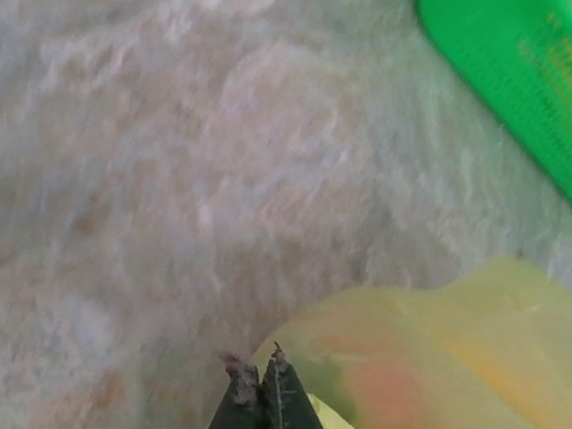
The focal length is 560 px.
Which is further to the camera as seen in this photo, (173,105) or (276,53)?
(276,53)

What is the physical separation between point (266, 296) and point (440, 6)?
0.243m

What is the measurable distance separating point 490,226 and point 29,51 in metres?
0.321

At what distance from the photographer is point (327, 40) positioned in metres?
0.317

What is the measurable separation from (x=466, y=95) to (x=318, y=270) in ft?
0.719

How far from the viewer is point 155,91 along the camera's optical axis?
9.02 inches

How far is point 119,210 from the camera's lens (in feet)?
0.678

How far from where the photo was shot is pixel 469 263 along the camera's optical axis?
0.371m

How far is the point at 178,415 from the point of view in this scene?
20.6 centimetres

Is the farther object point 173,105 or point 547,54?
point 547,54

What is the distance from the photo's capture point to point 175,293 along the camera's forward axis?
0.216 meters

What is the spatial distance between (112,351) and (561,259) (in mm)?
402

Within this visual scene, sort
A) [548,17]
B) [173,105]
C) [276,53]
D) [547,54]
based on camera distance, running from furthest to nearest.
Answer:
1. [547,54]
2. [548,17]
3. [276,53]
4. [173,105]

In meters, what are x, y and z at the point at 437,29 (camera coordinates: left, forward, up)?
(-0.104, 0.382, 0.127)

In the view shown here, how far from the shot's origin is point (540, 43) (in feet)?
1.134

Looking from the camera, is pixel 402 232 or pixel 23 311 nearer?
pixel 23 311

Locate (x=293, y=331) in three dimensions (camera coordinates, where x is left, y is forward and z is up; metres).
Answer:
(-0.003, 0.244, -0.051)

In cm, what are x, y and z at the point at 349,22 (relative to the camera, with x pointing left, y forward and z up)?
(-3.8, 33.7, 11.6)

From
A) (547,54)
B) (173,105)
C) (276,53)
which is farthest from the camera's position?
(547,54)

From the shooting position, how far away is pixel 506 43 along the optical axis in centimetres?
35.9

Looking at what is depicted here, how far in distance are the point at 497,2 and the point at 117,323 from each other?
0.949ft

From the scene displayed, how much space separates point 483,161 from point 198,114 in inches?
9.86

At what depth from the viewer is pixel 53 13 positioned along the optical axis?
204 mm
